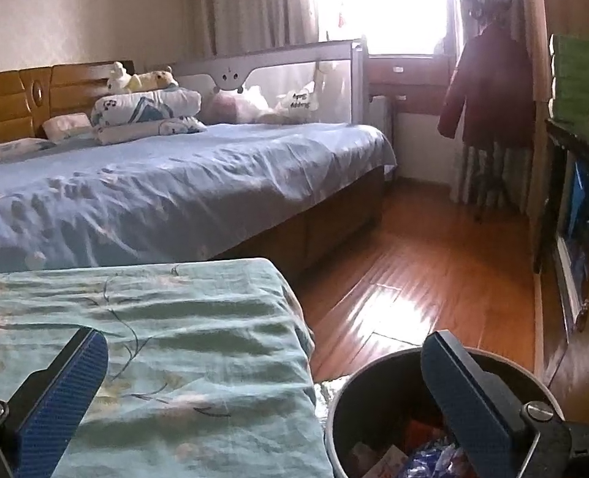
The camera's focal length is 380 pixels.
Do you have the dark round trash bin in sight?
Yes.
Need to know the nearer one: the surface at (5, 144) or the surface at (146, 171).
The surface at (146, 171).
For this image, determine the depth of the surface at (333, 257).
Roughly 148 cm.
